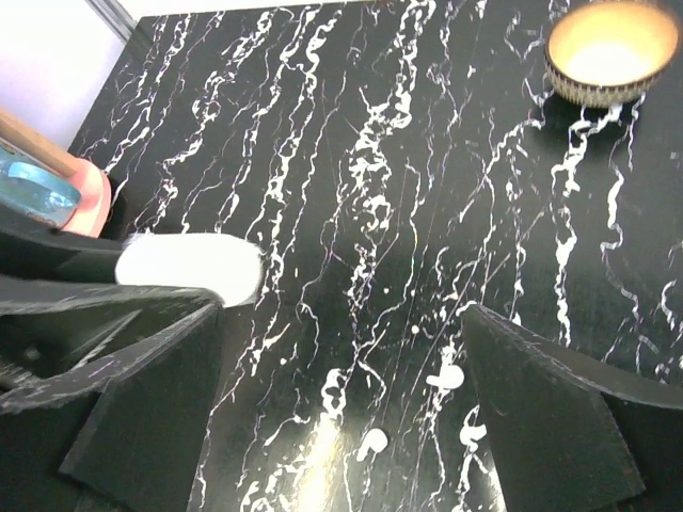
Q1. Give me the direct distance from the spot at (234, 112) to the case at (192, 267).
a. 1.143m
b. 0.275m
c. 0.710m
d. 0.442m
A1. d

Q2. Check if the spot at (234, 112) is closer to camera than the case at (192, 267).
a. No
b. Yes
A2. a

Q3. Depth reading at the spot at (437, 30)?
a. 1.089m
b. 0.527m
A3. b

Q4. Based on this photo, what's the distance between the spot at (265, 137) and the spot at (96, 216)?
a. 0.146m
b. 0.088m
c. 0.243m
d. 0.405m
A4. c

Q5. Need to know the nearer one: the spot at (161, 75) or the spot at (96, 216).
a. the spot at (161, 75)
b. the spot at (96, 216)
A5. b

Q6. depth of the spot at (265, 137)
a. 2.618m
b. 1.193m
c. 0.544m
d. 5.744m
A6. c

